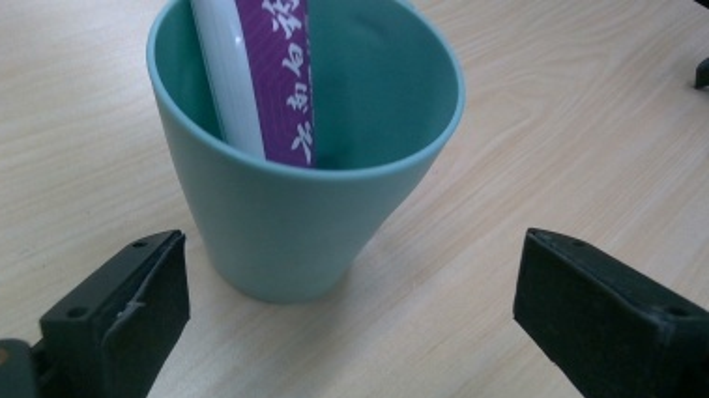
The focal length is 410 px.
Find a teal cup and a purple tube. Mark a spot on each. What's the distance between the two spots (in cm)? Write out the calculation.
Teal cup: at (303, 178), depth ≈ 8.9 cm
Purple tube: at (277, 77), depth ≈ 12.3 cm
Gap in the image plane ≈ 3.6 cm
Depth gap = 12.3 - 8.9 = 3.4 cm
Total distance = √(gap in the image plane² + depth gap²) = √(3.6² + 3.4²) = 5.0 cm
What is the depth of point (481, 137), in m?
0.256
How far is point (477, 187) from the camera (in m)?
0.234
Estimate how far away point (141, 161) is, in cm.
20.6
